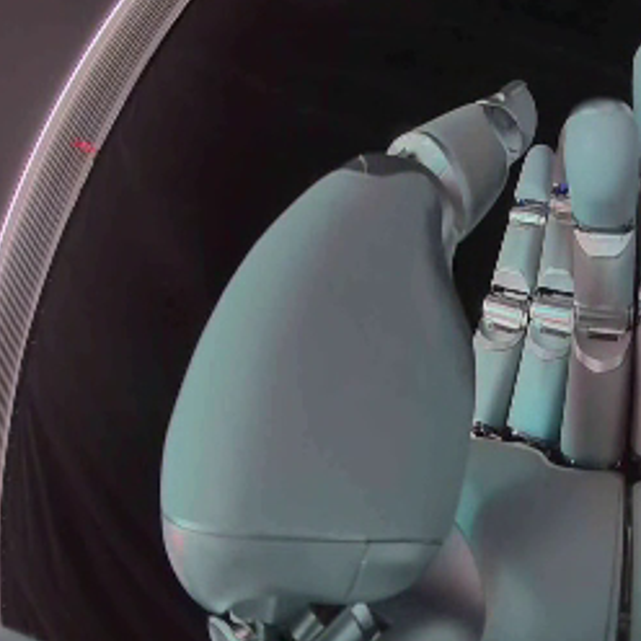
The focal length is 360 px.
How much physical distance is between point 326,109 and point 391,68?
16.8 cm

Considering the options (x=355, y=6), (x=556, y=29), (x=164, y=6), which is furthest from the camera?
(x=164, y=6)

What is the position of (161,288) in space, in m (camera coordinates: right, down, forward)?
(-0.409, -0.051, 0.887)

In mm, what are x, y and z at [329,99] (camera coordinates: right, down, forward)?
(4, -405, 757)

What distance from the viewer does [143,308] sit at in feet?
2.976

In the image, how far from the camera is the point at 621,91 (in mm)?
462

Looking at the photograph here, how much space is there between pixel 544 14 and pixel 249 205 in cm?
78.3

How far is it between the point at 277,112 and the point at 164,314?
483mm

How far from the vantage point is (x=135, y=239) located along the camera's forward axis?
96.6cm

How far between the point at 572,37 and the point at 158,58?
135.4 centimetres

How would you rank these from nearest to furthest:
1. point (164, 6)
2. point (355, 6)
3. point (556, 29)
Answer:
point (556, 29) < point (355, 6) < point (164, 6)

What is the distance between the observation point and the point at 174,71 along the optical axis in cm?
106.3

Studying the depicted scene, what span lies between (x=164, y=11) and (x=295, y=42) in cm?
71.8

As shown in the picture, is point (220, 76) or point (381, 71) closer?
point (381, 71)

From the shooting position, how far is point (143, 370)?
877 millimetres

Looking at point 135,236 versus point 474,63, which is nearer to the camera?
point 474,63

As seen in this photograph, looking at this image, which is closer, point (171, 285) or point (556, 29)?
point (556, 29)

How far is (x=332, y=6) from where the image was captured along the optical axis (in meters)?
0.811

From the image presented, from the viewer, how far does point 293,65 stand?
82.5cm

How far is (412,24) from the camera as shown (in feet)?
2.279

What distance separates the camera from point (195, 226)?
0.870 meters

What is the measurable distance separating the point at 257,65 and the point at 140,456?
0.861 m

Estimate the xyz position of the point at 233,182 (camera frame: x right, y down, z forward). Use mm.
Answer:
(-220, -257, 839)
